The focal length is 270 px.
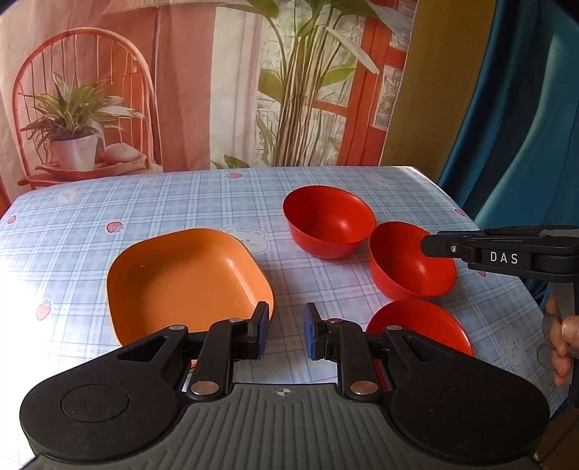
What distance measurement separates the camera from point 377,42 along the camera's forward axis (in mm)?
392

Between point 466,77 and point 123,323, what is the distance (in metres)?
0.774

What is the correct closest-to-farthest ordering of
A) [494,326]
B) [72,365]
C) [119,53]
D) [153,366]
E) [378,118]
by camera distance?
[153,366] < [72,365] < [494,326] < [119,53] < [378,118]

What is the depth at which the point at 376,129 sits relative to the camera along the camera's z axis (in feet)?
1.711

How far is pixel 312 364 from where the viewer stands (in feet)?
0.729

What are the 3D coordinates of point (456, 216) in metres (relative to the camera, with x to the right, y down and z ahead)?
(0.324, -0.047, 0.431)

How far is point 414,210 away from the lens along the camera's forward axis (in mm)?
427

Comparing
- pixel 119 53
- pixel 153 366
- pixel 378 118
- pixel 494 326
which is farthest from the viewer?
pixel 378 118

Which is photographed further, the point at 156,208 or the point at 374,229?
the point at 156,208

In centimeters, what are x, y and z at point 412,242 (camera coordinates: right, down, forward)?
(16.5, 0.2, 31.7)

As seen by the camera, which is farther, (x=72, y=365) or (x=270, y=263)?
(x=270, y=263)

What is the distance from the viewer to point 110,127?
437mm

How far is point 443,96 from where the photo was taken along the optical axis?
483 millimetres

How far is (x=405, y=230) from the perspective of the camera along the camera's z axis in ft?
1.028

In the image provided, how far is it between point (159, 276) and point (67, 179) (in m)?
0.492

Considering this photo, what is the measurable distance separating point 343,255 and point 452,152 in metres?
0.545

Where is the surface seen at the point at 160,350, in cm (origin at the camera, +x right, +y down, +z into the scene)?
(-3.8, 3.4, 7.3)

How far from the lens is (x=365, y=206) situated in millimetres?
325

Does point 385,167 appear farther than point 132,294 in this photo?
Yes

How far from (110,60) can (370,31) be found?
49.0 centimetres

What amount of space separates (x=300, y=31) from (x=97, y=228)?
1.518 feet

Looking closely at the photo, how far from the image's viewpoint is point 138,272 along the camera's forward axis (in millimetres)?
243

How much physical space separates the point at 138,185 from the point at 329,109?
15.15 inches
